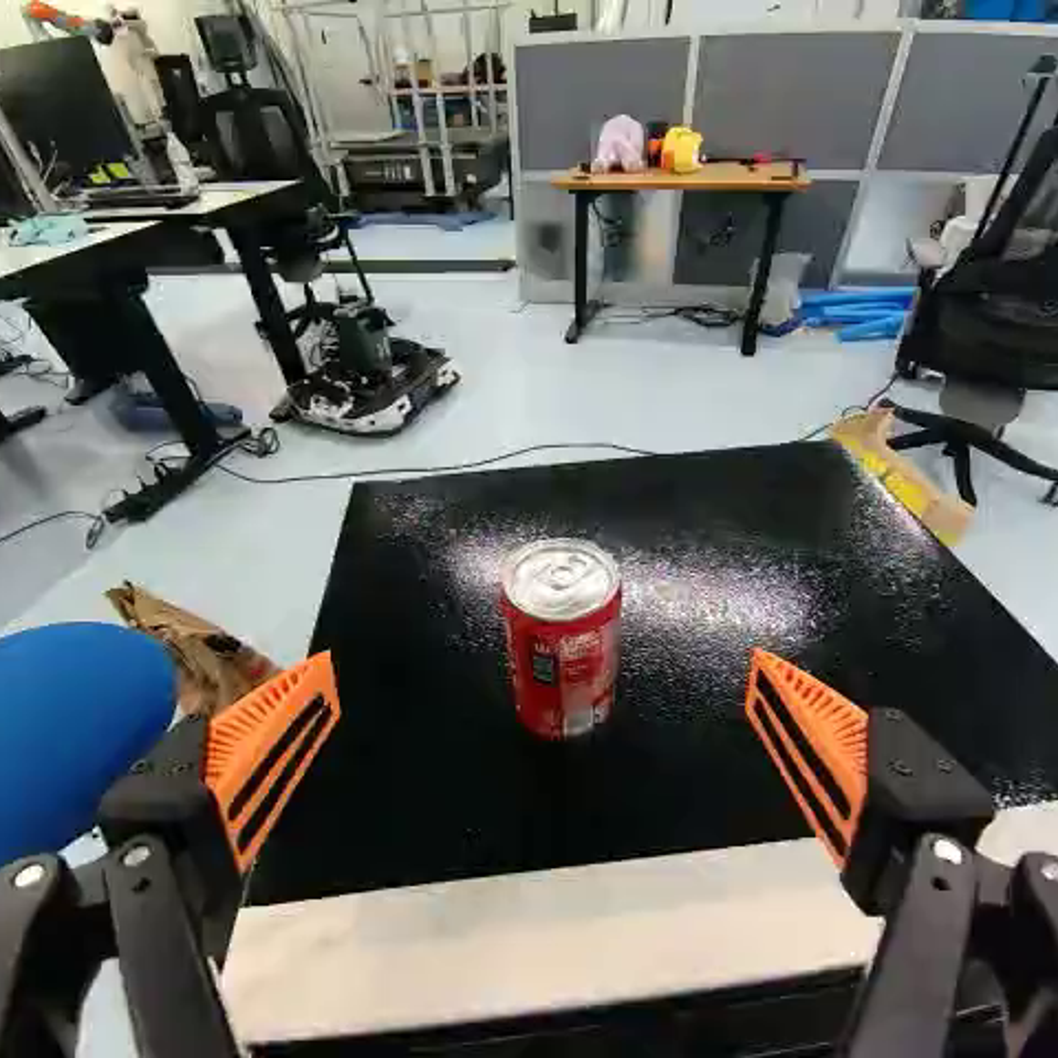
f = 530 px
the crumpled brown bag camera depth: 0.998 m
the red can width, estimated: 0.054 m
